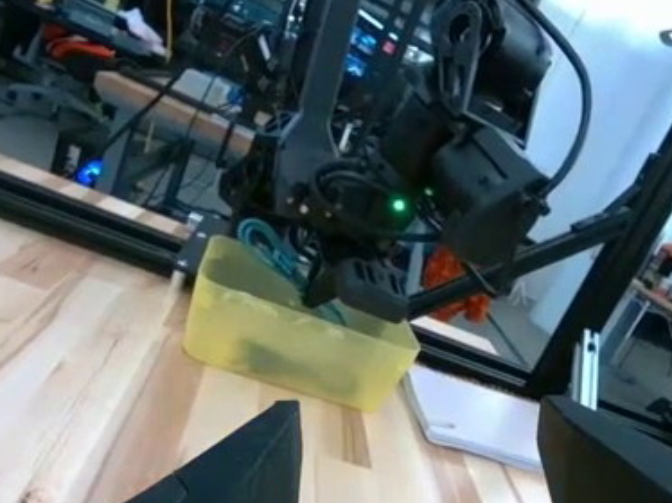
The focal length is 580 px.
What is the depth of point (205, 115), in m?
1.647
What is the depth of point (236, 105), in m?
1.853
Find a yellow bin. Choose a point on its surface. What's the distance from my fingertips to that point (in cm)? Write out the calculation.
Where the fingertips would meet: at (421, 425), depth ≈ 11.0 cm
Yellow bin: at (256, 335), depth ≈ 43.6 cm
Forward = object depth - fingertip depth = 43.6 - 11.0 = 32.6 cm
Right of the fingertips ≈ -9.3 cm
Down from the fingertips ≈ -1.1 cm
Straight-line distance = √(forward² + right² + down²) = √(32.6² + (-9.3)² + (-1.1)²) = 33.9 cm
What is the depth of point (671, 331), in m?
3.707
